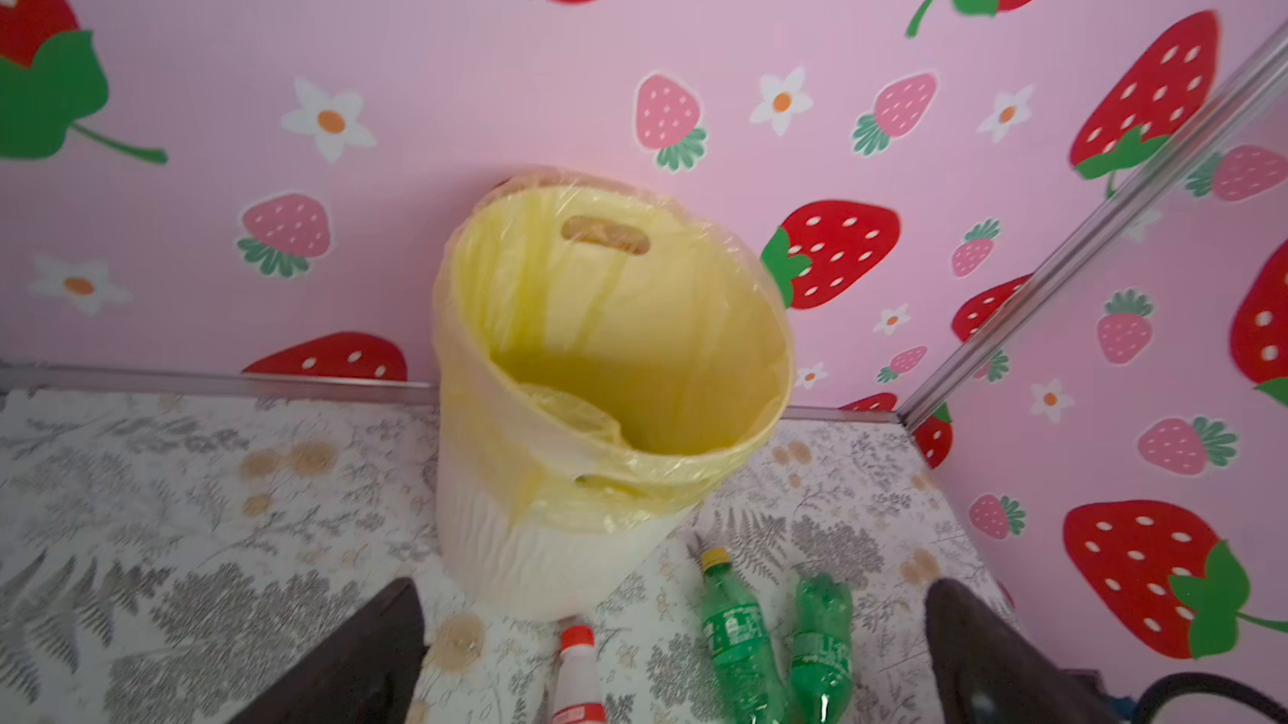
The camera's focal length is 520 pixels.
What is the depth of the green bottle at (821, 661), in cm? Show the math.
Real span ≈ 5.9 cm
Endpoints: (792, 661), (850, 661)
Span in pixels = 850 - 792 = 58 px
Distance = focal length * real span / span in pixels = 520 * 5.9 / 58 = 52.9 cm
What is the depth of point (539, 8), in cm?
39.7
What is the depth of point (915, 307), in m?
0.778
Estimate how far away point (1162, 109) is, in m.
0.619
